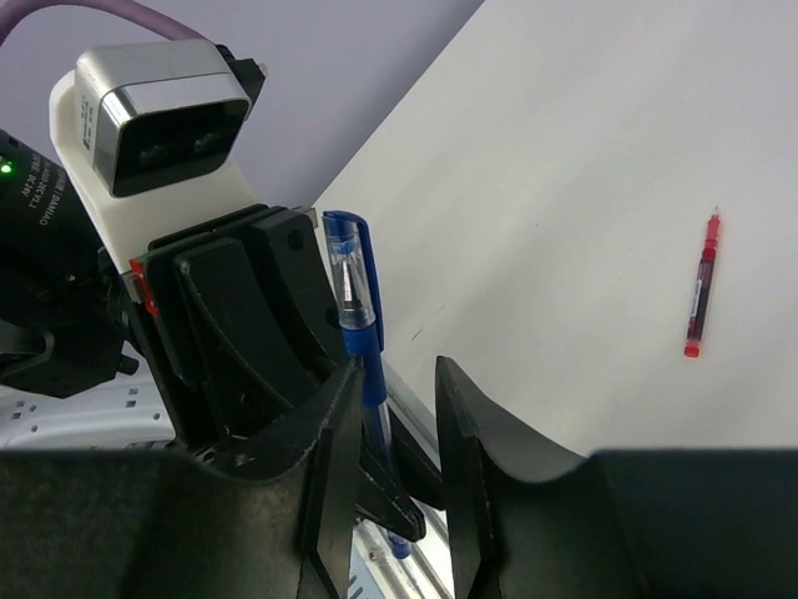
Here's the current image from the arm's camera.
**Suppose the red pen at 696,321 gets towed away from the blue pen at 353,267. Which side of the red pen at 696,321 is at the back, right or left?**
Left

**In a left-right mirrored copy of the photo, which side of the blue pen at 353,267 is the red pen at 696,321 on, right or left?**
Left

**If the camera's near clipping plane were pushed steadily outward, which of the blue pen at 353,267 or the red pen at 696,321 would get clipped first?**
The blue pen

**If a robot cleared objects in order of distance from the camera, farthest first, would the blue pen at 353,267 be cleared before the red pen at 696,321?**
No

